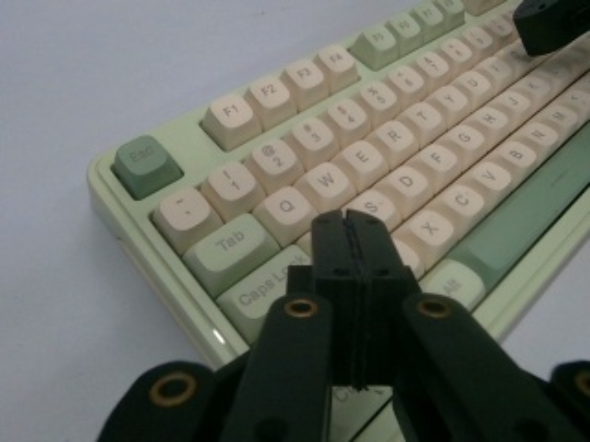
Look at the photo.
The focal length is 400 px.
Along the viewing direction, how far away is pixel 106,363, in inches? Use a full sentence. The distance between the camera and pixel 106,363 comes out to 5.4 inches.
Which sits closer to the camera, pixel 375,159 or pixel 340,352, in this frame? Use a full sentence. From the camera's viewpoint, the closer of pixel 375,159 and pixel 340,352 is pixel 340,352.
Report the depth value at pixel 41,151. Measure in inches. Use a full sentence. The photo places pixel 41,151 at a depth of 7.6 inches.
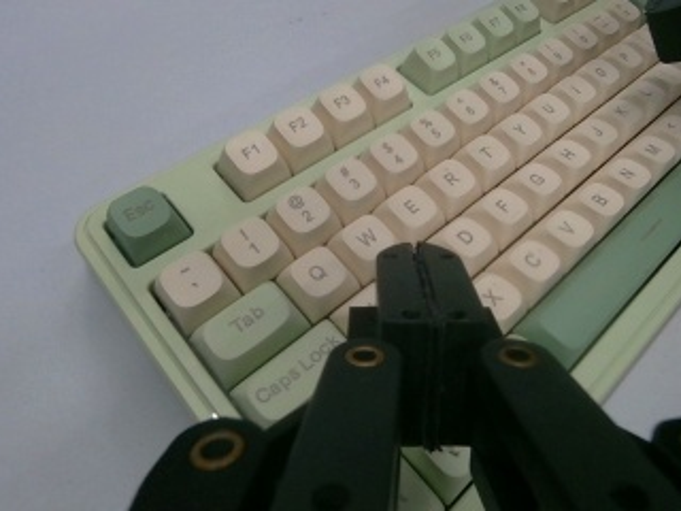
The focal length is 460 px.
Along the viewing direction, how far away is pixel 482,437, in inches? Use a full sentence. The distance between the camera and pixel 482,437 comes out to 2.7 inches.
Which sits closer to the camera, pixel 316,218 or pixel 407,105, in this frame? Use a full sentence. From the camera's viewpoint, the closer of pixel 316,218 and pixel 407,105 is pixel 316,218.
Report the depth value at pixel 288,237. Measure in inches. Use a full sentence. The photo places pixel 288,237 at a depth of 5.5 inches.
